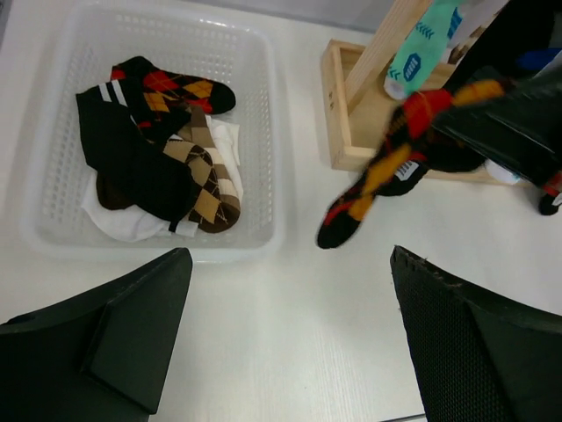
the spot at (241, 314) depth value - 447 millimeters
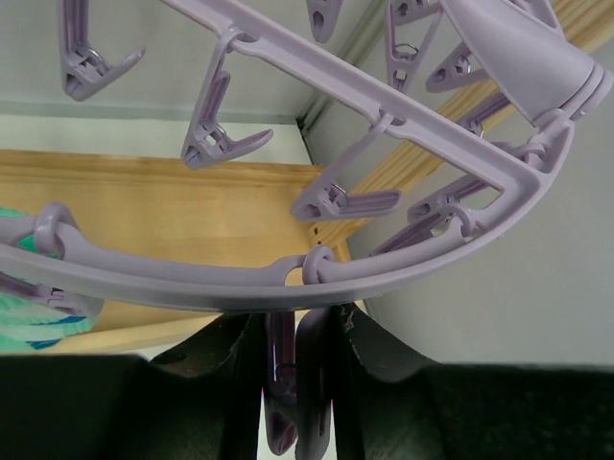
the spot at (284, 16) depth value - 521 millimeters
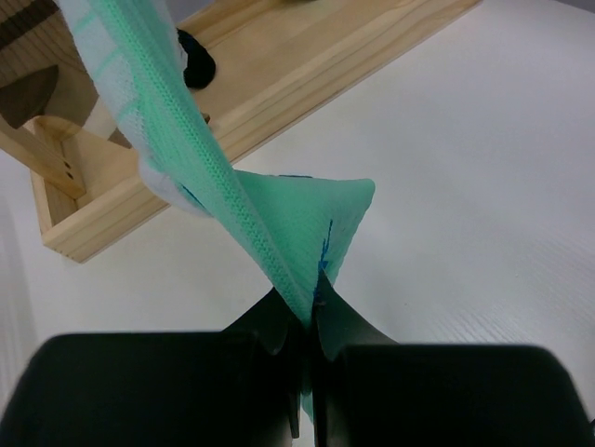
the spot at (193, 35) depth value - 512 millimeters
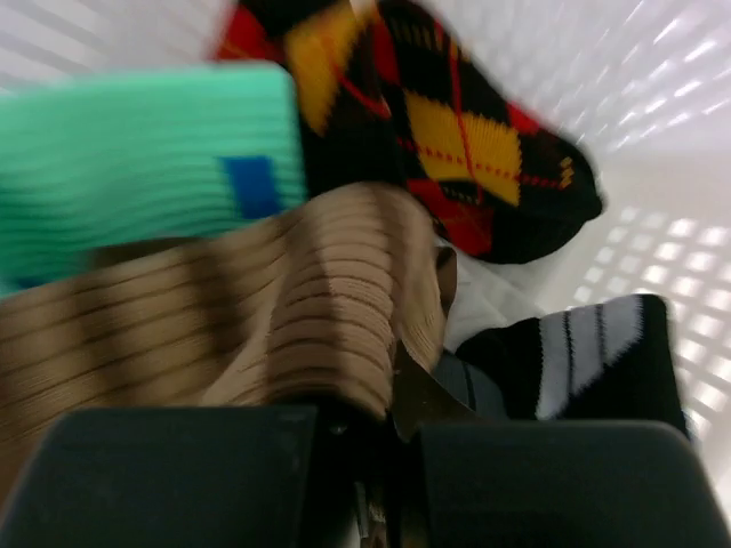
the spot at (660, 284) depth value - 234 millimeters
